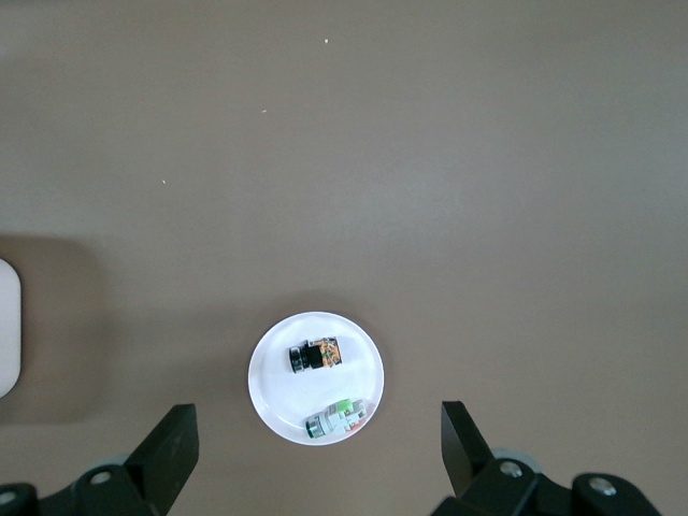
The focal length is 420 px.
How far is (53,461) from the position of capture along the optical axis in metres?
0.57

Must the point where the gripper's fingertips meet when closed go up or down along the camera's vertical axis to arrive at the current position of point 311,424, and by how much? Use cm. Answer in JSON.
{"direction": "down", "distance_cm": 16.2}

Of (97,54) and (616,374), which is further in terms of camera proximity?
(616,374)

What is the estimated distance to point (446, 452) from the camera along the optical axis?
0.466 ft

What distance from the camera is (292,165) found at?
57.1cm

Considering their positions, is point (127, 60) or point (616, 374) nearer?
point (127, 60)

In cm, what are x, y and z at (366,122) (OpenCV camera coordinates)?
(2.7, -19.0, 57.2)

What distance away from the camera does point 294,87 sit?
1.862 feet

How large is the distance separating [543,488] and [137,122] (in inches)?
24.36

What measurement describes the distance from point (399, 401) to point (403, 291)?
0.15 m

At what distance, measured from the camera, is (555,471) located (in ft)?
1.96

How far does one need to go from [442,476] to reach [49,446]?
1.806ft

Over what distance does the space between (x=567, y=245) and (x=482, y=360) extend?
0.666ft

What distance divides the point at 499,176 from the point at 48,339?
66.3 centimetres

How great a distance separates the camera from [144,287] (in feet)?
1.87

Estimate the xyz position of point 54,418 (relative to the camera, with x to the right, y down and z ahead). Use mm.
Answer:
(-404, 220, 569)

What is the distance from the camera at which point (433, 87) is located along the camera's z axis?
1.883ft

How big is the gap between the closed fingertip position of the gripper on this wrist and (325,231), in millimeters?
423

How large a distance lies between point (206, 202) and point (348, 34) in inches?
11.87

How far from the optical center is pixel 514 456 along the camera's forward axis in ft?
1.94

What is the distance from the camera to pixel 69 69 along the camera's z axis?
557 mm

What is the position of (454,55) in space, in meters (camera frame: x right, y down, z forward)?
(0.149, -0.284, 0.573)

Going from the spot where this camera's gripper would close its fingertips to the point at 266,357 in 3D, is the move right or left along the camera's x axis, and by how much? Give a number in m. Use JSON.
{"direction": "left", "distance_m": 0.100}

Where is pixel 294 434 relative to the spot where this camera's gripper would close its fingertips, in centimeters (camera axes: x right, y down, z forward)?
(-6.1, 18.1, 40.7)
